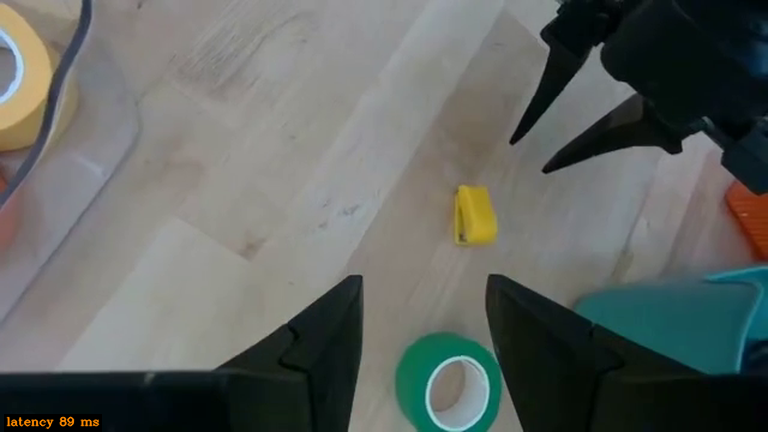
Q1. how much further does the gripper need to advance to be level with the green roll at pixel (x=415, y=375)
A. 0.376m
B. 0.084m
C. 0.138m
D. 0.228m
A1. B

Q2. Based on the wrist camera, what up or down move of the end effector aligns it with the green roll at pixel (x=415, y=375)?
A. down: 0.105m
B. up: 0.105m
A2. A

